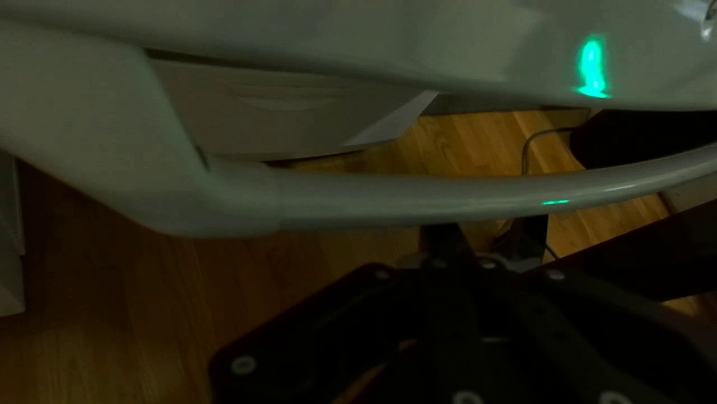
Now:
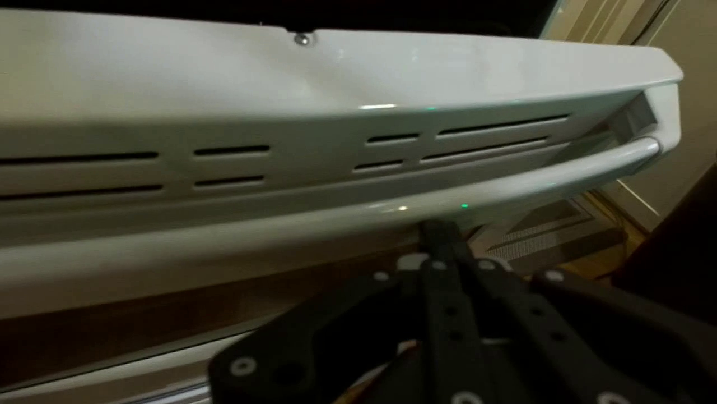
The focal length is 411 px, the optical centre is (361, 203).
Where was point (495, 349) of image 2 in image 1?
on the gripper
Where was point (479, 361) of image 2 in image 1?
on the gripper
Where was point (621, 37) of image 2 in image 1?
out of view
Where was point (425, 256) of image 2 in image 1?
on the gripper
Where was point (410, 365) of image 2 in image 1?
on the gripper
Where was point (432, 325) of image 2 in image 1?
on the gripper
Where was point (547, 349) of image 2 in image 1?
on the gripper
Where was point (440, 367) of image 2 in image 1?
on the gripper
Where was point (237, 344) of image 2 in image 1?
on the gripper
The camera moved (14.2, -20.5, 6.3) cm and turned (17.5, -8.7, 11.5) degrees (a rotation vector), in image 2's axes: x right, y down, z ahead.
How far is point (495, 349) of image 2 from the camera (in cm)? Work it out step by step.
Same point in image 1: it moves with the camera, so can't triangulate
Depth ≈ 9.3 cm
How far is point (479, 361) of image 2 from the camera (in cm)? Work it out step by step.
Same point in image 1: it moves with the camera, so can't triangulate
Depth ≈ 7.8 cm
